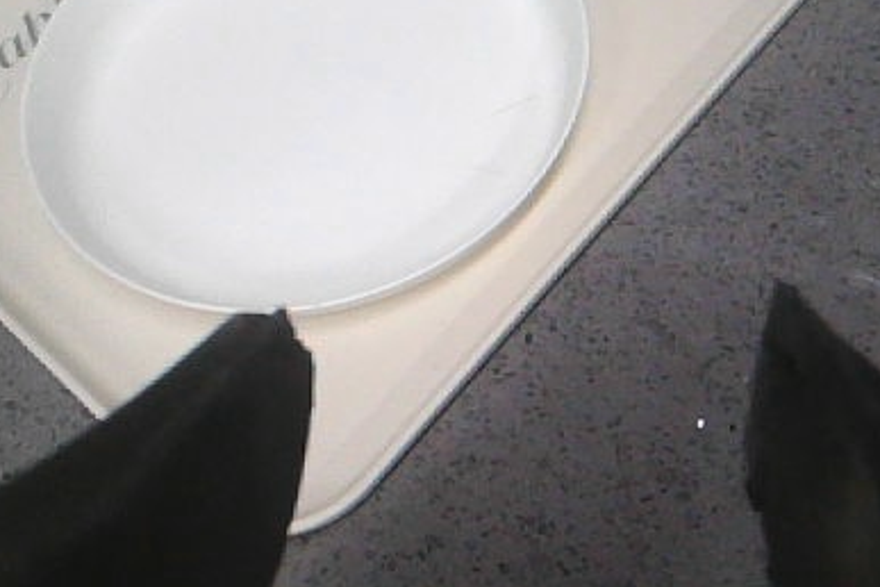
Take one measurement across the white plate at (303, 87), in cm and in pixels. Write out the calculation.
Actual size ≈ 18.1 cm
Edges: (28, 84), (583, 84)
Apparent size = 583 - 28 = 555 px
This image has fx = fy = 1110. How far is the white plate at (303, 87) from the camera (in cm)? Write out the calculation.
Distance = focal length · actual size / apparent size = 1110 · 18.1 / 555 = 36.2 cm
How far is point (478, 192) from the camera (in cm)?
34.9
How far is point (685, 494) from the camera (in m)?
0.298
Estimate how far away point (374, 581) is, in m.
0.291
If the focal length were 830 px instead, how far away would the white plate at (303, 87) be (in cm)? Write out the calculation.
Distance = focal length · actual size / apparent size = 830 · 18.1 / 555 = 27.1 cm
